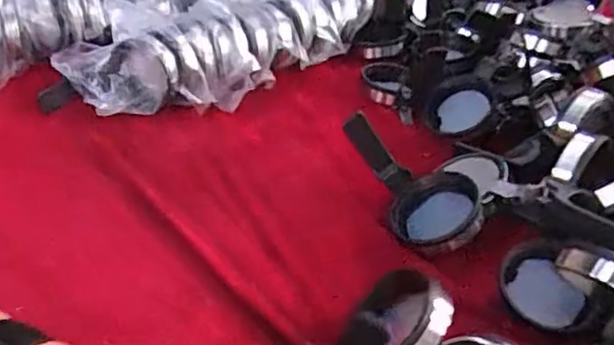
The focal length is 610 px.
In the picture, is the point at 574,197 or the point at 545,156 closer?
the point at 574,197

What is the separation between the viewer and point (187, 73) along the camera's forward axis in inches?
23.68

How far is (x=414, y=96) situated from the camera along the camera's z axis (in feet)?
2.23

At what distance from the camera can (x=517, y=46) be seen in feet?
2.21

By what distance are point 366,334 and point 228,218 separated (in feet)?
0.52

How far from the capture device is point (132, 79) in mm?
592

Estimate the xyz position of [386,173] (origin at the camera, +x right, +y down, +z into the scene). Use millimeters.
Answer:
(68, 1, 547)

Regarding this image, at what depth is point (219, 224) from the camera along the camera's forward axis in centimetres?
46.1

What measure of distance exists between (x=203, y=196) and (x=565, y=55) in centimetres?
41.6

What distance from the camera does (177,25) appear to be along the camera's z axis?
0.59m

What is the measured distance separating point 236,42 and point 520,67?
0.963 feet

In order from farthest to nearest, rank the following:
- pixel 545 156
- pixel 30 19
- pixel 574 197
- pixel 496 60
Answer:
1. pixel 496 60
2. pixel 30 19
3. pixel 545 156
4. pixel 574 197

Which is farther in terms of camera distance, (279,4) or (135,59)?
(279,4)

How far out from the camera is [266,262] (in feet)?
1.46

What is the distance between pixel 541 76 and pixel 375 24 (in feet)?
0.84

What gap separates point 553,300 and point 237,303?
252mm

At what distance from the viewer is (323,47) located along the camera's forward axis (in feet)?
2.34

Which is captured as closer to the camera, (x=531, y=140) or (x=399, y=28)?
(x=531, y=140)

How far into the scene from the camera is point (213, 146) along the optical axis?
1.825 ft

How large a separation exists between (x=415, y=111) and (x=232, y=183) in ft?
0.82

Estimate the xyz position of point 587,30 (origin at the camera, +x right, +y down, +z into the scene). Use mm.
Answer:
(281, -144, 676)

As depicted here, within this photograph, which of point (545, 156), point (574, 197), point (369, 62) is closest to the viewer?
point (574, 197)

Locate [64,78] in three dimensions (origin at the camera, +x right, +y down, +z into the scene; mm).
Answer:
(-243, -95, 587)
